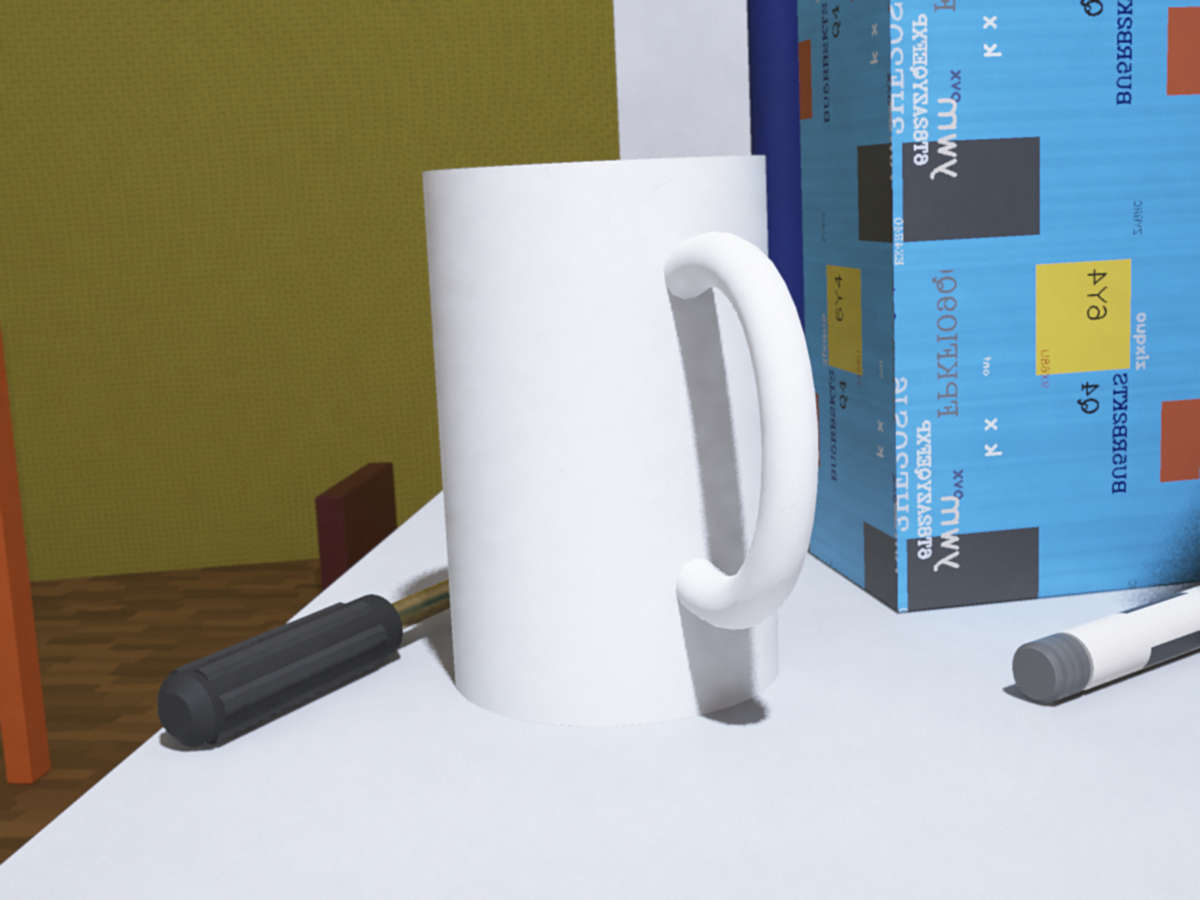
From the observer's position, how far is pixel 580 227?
11.12 inches

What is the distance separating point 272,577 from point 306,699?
9.141 ft

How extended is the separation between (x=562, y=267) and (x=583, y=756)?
0.296ft

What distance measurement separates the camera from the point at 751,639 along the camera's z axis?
0.31 metres

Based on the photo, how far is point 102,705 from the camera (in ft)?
7.57

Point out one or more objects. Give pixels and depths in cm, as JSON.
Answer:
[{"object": "screwdriver", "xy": [288, 665], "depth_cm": 31.1}]

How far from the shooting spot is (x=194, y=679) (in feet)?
0.96

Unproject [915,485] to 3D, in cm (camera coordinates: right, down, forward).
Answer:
(7.4, 0.8, 36.0)

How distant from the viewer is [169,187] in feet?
9.89

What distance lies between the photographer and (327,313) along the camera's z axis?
3100 mm

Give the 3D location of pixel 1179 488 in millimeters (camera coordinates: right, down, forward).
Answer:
(141, 9, 374)

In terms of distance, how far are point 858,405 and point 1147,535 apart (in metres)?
0.08

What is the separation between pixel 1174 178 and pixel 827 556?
12.8 cm

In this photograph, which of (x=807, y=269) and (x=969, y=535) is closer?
(x=969, y=535)

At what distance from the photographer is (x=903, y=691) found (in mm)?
311

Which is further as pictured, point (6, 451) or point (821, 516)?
point (6, 451)

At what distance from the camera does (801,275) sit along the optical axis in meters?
0.70

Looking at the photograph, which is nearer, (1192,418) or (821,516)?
(1192,418)
